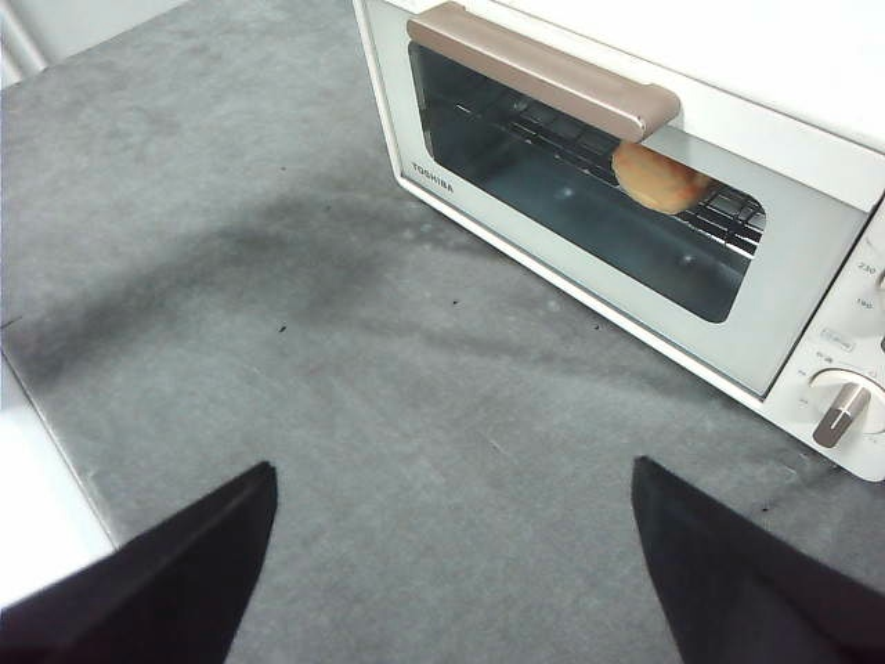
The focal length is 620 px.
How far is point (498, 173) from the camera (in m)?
0.470
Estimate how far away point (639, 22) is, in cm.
25.4
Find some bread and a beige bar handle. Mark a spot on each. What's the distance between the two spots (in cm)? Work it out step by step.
Bread: pixel (656, 180), depth ~ 31.9 cm
Beige bar handle: pixel (628, 109), depth ~ 23.8 cm
Gap in the image plane ~ 3.8 cm
Depth gap = 31.9 - 23.8 = 8.1 cm
Straight-line distance = sqrt(gap in the image plane**2 + depth gap**2) = sqrt(3.8**2 + 8.1**2) = 8.9 cm
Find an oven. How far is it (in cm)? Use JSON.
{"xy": [480, 121], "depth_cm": 45.3}
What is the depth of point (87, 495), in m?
0.378
